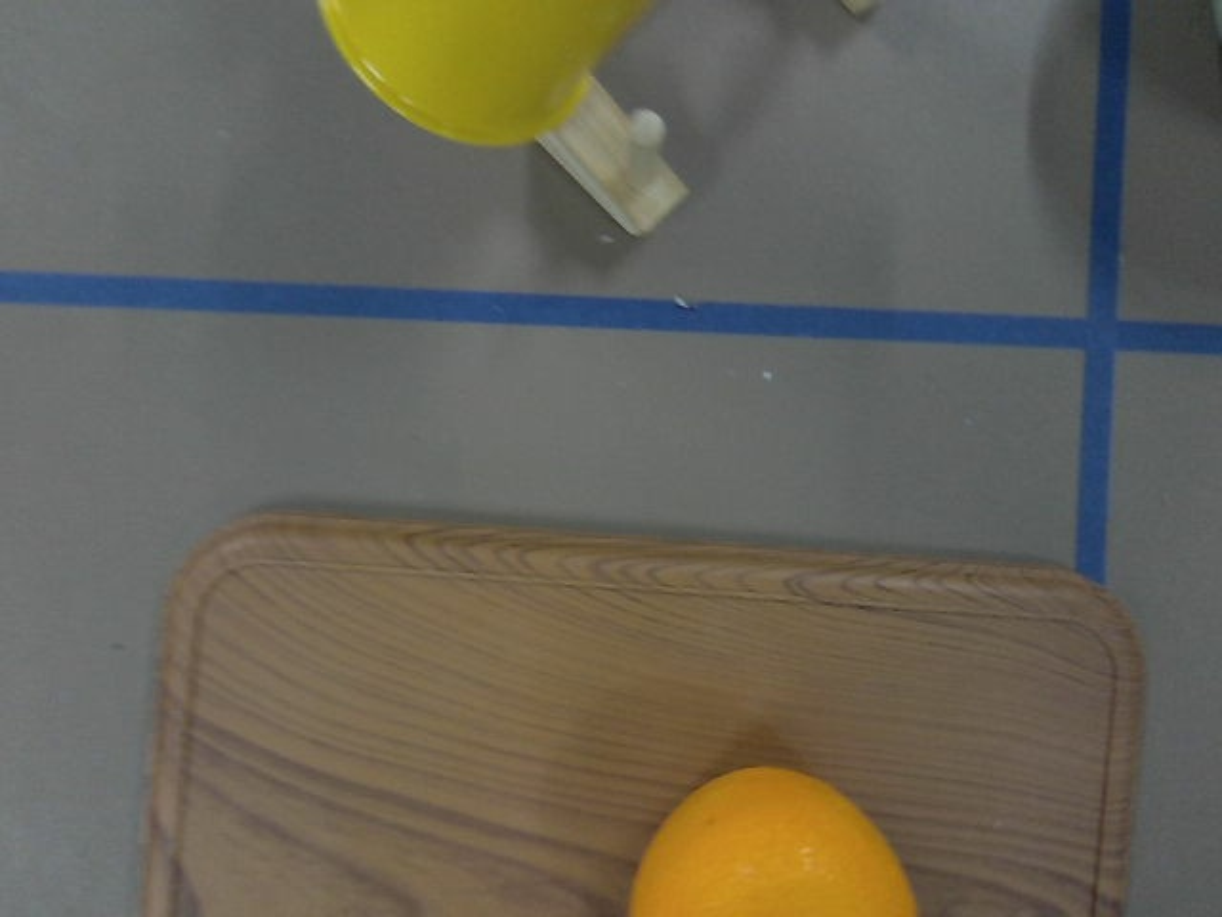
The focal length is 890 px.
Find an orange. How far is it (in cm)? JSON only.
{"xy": [766, 841], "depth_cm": 22.5}
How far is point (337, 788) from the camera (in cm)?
26.5
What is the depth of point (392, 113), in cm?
27.6
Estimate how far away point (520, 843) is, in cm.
26.6
